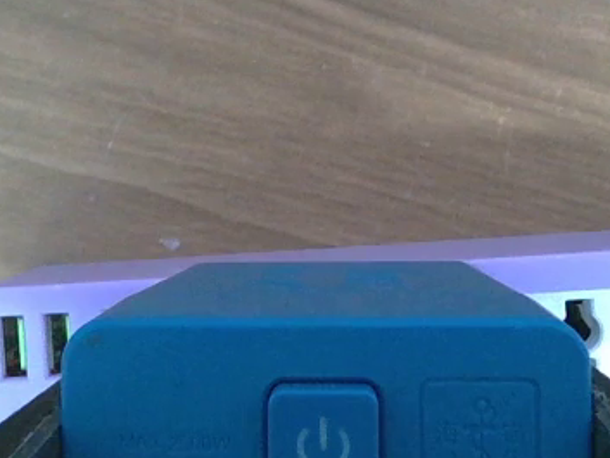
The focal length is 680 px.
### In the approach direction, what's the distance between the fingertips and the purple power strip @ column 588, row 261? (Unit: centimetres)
3.9 centimetres

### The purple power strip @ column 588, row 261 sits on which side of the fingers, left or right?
right

